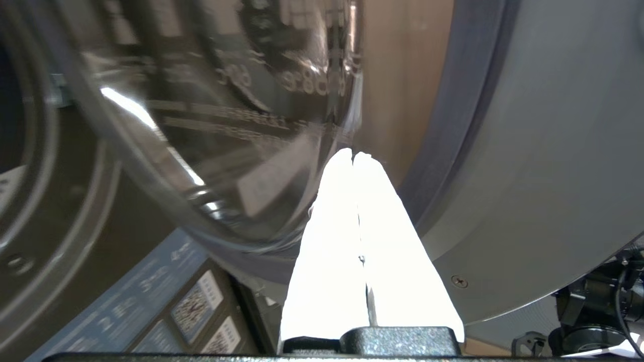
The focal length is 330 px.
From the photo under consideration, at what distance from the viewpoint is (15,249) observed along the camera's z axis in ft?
1.26

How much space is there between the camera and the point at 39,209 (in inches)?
15.92

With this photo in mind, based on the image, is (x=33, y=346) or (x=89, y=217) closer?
(x=33, y=346)

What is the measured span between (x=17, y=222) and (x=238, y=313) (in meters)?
0.47

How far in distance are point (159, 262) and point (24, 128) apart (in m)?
0.26

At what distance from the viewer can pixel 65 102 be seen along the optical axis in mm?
406

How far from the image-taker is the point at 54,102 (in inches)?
15.83

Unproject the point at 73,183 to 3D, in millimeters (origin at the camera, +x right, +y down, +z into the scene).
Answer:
(-327, 0, 432)

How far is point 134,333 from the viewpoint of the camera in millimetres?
490

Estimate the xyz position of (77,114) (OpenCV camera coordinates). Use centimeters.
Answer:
(-31.4, -8.9, 42.2)

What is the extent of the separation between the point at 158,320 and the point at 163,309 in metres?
0.02

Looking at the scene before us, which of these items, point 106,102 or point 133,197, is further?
point 133,197

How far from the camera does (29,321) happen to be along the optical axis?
38.2 cm

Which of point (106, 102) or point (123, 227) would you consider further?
point (123, 227)

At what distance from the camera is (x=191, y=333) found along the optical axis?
0.60m

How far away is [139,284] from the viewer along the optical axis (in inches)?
19.66

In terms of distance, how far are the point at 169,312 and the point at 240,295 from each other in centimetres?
21.2
